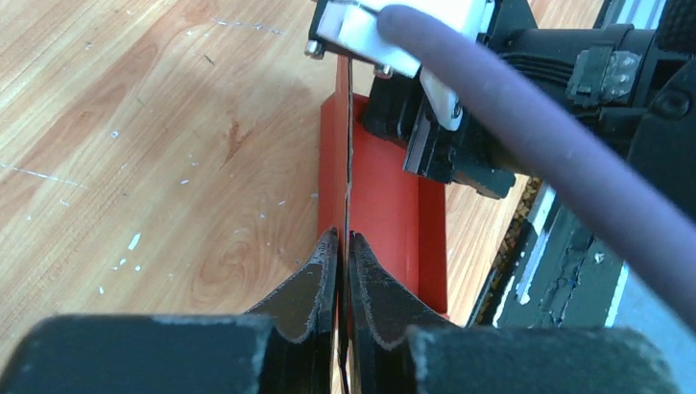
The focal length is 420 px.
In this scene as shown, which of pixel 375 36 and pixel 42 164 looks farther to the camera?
pixel 42 164

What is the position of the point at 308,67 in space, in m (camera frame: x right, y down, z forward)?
(-0.025, -0.081, 0.258)

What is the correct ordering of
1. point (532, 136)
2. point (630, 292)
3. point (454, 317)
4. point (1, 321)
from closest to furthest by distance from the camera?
point (532, 136), point (1, 321), point (454, 317), point (630, 292)

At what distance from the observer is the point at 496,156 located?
15.9 cm

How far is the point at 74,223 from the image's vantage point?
0.194 metres

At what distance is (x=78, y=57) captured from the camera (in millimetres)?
200

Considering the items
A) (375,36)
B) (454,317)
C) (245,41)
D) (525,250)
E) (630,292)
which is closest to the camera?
(375,36)

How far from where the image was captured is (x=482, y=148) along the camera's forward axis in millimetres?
159

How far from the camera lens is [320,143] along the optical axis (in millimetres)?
257

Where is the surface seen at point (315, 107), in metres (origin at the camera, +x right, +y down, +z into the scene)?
(-0.020, -0.056, 0.258)

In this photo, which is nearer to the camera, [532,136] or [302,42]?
[532,136]

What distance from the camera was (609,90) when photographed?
0.126m

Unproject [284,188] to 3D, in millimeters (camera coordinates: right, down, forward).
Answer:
(-37, -5, 244)

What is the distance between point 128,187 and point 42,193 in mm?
35

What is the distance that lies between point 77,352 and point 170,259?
19.4 cm

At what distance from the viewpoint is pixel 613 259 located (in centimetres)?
37.9

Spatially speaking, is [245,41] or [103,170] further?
[245,41]

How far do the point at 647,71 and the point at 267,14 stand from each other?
0.660 ft

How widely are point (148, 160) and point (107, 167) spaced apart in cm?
1.9

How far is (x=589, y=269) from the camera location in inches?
14.27

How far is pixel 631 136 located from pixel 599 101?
14mm

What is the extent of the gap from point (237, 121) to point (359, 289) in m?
0.168

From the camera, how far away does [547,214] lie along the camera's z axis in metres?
0.353
